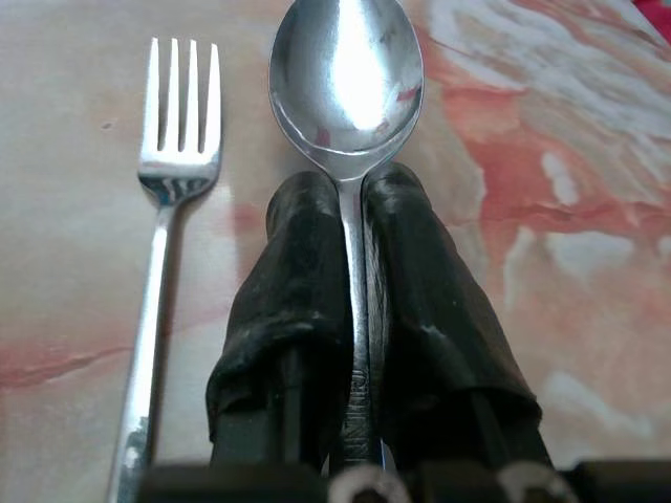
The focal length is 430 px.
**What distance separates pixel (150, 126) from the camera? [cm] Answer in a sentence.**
From the lens, pixel (150, 126) is about 10.9 centimeters away.

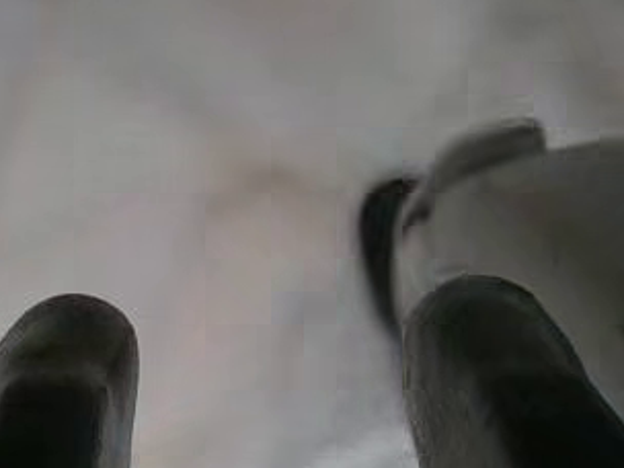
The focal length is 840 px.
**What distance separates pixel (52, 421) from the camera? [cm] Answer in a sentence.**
From the lens, pixel (52, 421) is about 7.0 centimeters away.

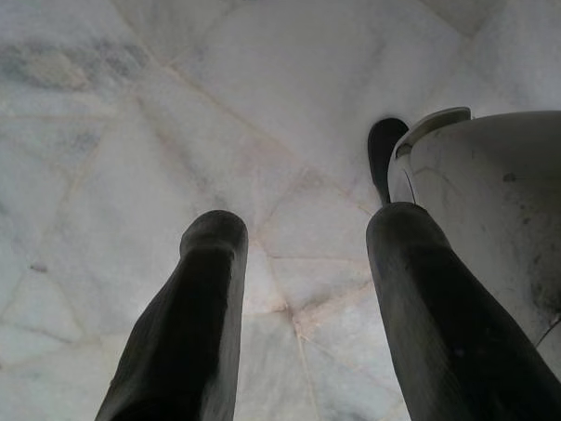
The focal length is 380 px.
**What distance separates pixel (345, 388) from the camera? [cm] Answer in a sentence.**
From the lens, pixel (345, 388) is about 61.9 centimeters away.

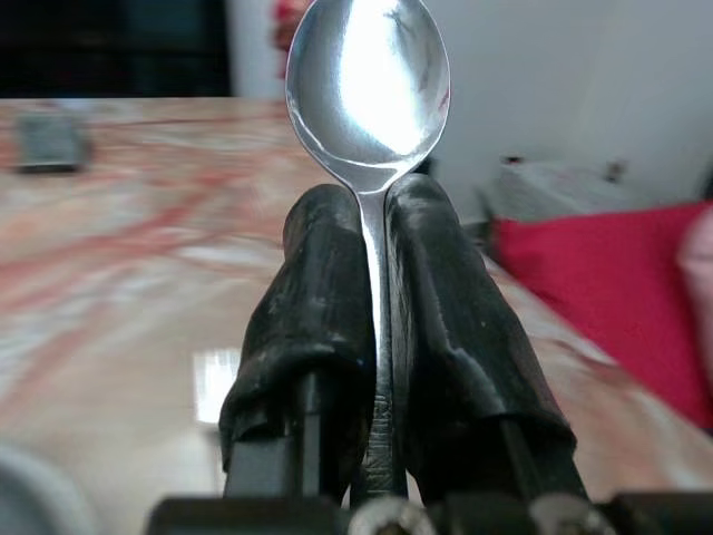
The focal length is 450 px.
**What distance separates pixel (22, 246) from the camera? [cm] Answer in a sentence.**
From the lens, pixel (22, 246) is about 29.9 centimeters away.

